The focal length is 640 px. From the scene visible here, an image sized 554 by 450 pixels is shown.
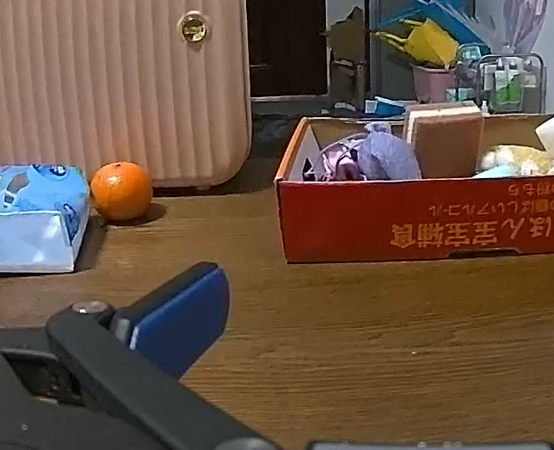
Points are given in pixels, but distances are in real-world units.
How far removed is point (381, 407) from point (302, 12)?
4.763 metres

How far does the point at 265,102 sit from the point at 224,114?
4388mm

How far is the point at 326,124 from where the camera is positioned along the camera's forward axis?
70.8 centimetres

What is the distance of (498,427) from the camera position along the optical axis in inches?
12.49

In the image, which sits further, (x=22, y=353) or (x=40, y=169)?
(x=40, y=169)

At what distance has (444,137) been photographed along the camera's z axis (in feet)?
1.915

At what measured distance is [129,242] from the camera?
0.588 m

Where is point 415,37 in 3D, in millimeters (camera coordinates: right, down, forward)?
(614, -846, 2773)

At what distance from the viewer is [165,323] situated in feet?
0.401

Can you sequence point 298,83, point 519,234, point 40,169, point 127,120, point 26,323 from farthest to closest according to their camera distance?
point 298,83
point 127,120
point 40,169
point 519,234
point 26,323

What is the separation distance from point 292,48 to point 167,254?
179.51 inches

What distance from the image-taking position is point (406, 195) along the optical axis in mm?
492

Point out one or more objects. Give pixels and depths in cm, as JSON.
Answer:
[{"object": "red cardboard box", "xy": [473, 214], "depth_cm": 49.1}, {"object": "wooden table", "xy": [439, 335], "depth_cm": 41.0}, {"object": "blue tissue pack", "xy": [26, 218], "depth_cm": 51.2}, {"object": "pink case", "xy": [112, 72], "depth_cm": 65.1}, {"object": "purple pouf", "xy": [383, 154], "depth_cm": 51.2}, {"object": "brown sponge block", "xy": [446, 138], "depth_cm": 58.4}]

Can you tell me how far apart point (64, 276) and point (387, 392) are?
29.9 centimetres

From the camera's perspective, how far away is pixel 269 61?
194.71 inches

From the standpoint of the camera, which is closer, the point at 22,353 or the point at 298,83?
the point at 22,353

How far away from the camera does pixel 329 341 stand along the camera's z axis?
0.416 metres

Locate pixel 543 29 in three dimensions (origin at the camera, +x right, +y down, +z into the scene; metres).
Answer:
(0.954, -0.700, 2.106)
